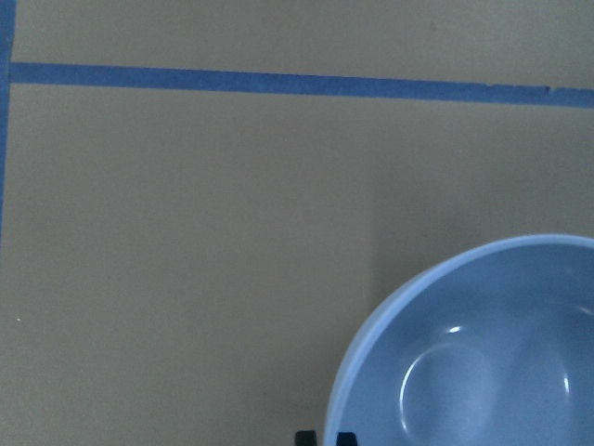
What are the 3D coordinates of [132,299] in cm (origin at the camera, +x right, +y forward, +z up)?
(-8.5, 22.1, -3.8)

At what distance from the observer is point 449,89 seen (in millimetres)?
239

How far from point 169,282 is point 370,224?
0.362ft

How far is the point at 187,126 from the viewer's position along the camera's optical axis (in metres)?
0.225

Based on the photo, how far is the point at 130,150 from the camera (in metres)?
0.223

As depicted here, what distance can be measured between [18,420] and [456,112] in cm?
28.0

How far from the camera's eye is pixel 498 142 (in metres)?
0.241

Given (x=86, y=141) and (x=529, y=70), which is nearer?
(x=86, y=141)

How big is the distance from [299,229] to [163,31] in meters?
0.125

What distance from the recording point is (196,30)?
0.745ft

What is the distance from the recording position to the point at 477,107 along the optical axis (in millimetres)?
240

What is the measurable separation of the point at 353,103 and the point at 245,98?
5.8cm

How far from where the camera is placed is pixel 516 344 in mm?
197

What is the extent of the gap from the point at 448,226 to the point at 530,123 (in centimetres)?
7.6

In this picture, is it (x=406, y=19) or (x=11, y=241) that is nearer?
(x=11, y=241)

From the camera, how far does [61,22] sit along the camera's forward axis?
0.724ft

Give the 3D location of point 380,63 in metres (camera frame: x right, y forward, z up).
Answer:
(0.045, 0.236, 0.088)

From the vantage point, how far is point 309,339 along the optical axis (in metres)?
0.229

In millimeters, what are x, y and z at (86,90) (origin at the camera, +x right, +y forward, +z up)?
(-108, 221, 69)

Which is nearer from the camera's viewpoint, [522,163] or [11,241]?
[11,241]

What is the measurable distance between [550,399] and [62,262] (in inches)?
9.58
